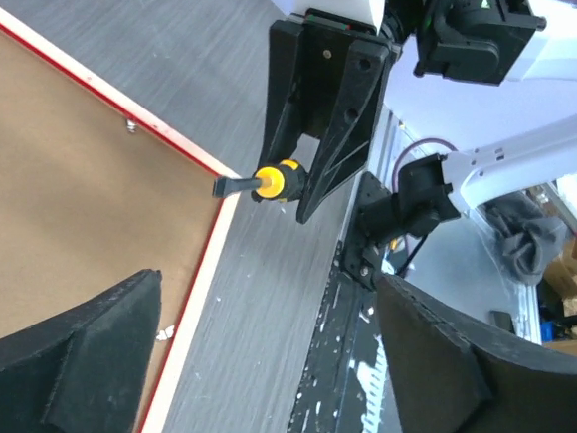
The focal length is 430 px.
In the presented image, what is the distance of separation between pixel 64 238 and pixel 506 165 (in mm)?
464

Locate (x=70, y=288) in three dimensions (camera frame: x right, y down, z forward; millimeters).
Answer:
(-174, 57, 334)

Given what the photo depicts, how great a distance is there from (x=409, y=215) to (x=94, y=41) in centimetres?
42.3

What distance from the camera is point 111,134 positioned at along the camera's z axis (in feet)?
1.349

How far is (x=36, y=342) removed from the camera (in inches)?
3.09

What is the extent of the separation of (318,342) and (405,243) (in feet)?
0.879

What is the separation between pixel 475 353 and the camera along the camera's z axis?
0.077 metres

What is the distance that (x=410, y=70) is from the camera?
78.5 cm

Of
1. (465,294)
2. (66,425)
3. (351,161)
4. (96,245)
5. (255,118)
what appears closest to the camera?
(66,425)

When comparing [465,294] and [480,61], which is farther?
[465,294]

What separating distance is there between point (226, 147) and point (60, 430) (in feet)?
1.521

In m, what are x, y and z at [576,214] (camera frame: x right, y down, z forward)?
(0.838, -0.006, 1.273)

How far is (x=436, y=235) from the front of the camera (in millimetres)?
784

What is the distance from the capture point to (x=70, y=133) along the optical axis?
0.382m

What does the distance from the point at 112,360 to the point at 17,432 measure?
0.038m

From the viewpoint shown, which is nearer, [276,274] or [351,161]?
[351,161]

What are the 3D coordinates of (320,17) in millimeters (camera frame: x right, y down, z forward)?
(21, -129, 281)

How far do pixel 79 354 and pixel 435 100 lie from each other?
834mm

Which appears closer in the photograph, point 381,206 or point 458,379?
point 458,379

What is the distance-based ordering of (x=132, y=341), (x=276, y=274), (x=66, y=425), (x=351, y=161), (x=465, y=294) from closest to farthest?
(x=66, y=425) → (x=132, y=341) → (x=351, y=161) → (x=276, y=274) → (x=465, y=294)

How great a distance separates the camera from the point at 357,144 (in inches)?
12.40

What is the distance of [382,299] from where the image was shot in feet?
0.449

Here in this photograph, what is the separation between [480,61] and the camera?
332mm
